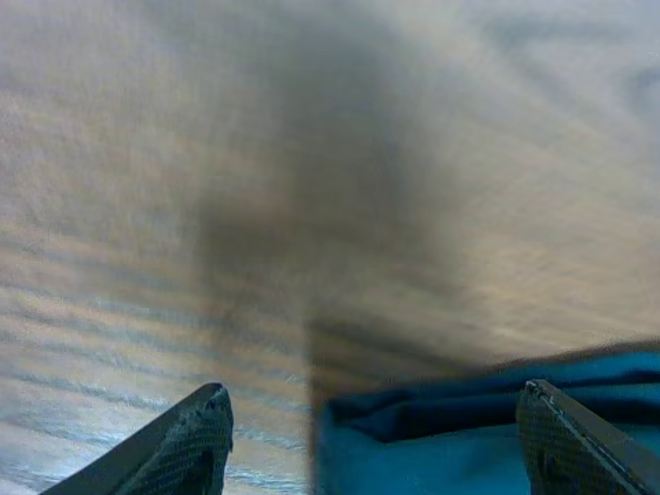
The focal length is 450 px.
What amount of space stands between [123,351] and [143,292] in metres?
0.02

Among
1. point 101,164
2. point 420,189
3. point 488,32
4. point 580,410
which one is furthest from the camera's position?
point 488,32

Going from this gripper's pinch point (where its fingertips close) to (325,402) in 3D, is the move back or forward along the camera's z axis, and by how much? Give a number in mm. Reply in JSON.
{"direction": "forward", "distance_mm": 79}

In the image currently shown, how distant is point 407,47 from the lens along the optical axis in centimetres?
21.3

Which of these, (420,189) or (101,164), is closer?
(101,164)

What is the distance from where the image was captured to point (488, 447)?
6.99 inches

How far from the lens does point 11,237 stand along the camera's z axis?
0.16 meters

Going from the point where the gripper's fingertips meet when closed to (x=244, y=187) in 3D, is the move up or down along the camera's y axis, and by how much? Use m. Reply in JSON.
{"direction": "up", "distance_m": 0.058}

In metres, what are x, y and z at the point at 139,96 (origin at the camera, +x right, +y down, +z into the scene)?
(-0.074, -0.059, 0.182)

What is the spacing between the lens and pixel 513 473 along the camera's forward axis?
6.94 inches

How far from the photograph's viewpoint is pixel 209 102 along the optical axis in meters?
0.19

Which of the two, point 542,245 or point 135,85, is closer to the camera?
point 135,85

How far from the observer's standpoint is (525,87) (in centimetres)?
22.4

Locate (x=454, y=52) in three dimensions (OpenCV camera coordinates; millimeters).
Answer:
(63, -98, 218)

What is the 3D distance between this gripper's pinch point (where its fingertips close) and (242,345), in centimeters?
8.8

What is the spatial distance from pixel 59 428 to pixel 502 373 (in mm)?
169

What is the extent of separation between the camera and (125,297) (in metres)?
0.17

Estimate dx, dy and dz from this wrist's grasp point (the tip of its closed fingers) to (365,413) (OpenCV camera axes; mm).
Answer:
(5, 32, 81)

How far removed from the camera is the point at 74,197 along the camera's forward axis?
0.559 feet

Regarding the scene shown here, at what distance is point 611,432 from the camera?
0.07m

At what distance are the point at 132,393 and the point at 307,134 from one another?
0.393 ft

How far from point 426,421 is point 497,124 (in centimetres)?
14.4

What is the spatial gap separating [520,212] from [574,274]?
0.135 ft

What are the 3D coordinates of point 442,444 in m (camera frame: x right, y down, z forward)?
(0.046, 0.080, 0.177)

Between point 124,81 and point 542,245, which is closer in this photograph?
point 124,81

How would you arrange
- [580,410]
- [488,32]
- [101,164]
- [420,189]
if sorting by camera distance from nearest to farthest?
[580,410]
[101,164]
[420,189]
[488,32]

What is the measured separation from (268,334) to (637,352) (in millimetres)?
181
